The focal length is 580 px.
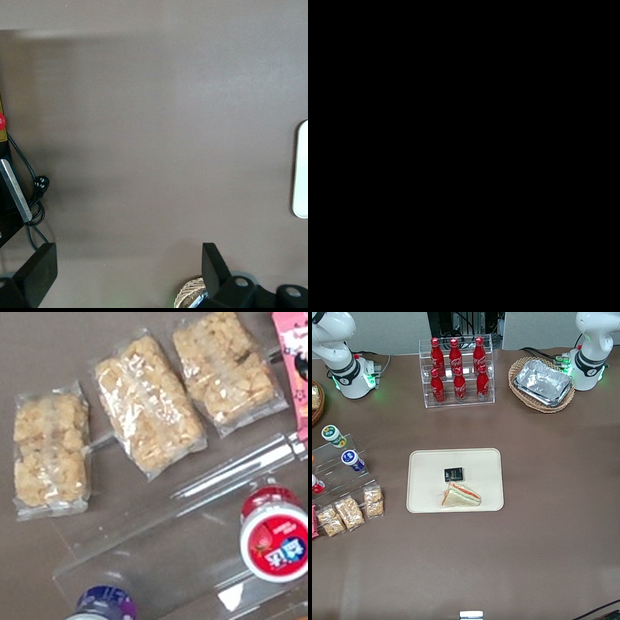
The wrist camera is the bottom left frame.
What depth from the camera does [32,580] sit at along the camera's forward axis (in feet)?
1.976

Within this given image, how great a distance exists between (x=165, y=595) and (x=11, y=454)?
7.95 inches

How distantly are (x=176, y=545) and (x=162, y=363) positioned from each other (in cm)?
17.7

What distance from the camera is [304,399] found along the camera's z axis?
47.2 centimetres

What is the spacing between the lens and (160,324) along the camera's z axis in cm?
54.4

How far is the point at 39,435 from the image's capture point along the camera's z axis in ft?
1.772

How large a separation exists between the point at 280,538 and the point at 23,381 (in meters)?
0.304

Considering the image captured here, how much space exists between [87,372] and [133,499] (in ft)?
0.411

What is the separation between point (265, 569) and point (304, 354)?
18.4cm

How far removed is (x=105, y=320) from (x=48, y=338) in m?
0.055

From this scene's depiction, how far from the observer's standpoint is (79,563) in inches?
23.29

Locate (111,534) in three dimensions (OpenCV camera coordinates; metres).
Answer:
(-0.041, 0.068, 0.582)

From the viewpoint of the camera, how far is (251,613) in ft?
1.387

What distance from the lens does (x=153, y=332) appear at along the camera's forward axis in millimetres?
546

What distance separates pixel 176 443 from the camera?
0.504 meters

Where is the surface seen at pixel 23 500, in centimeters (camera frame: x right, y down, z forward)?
(-11.3, 3.3, 53.4)

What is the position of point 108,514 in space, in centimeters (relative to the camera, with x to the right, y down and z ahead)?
(-4.3, 4.9, 58.0)

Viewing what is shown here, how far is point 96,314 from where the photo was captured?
0.552 metres
